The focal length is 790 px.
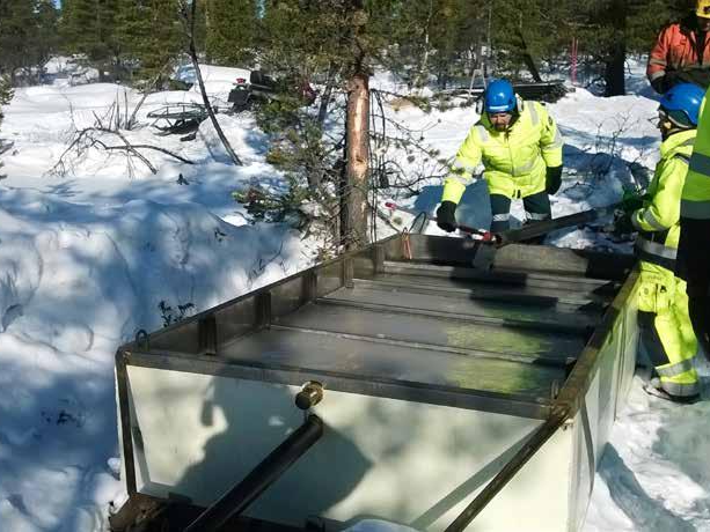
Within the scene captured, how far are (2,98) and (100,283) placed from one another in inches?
311

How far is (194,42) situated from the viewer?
30.7 feet

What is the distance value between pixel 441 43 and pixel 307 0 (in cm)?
178

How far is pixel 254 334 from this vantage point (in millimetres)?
3858

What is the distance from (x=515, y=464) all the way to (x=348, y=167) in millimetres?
4575

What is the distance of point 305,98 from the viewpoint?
6587mm

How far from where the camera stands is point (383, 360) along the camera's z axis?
12.1 feet

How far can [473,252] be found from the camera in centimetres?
565

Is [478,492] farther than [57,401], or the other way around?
[57,401]

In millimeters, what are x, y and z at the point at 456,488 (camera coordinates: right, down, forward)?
(316, 694, 2470)

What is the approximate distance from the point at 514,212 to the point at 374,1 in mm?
2904

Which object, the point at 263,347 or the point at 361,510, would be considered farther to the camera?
the point at 263,347

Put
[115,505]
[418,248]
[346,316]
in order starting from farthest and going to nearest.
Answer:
[418,248], [346,316], [115,505]

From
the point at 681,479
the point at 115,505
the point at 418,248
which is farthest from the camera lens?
the point at 418,248

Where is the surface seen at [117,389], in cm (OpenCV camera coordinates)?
(-85, 44, 280)

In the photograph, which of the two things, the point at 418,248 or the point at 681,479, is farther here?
the point at 418,248

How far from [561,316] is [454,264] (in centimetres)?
131

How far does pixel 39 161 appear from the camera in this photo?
46.2ft

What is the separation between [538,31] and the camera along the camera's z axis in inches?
935

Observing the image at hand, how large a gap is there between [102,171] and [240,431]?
10.3m

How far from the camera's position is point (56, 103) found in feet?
88.8

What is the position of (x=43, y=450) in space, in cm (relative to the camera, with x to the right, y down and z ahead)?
(-146, 87, 366)

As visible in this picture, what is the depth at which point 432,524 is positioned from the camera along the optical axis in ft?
8.24
